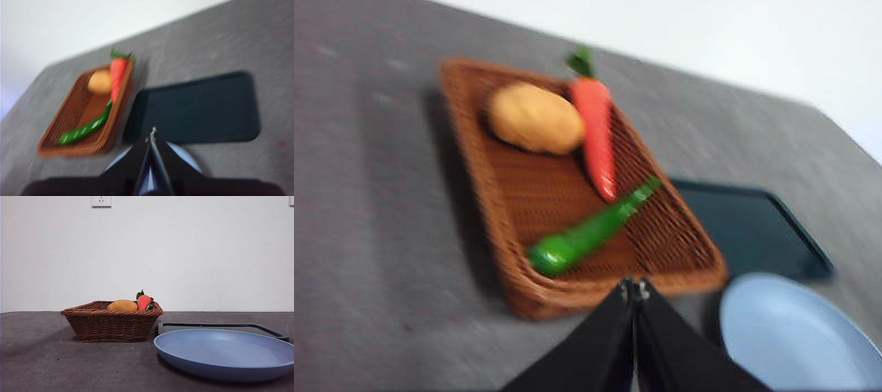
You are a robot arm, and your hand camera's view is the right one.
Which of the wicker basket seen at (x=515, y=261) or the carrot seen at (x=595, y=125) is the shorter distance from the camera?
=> wicker basket
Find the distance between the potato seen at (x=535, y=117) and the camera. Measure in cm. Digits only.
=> 47.3
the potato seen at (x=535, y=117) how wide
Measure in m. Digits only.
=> 0.060
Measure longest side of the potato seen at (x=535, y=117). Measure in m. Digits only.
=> 0.096
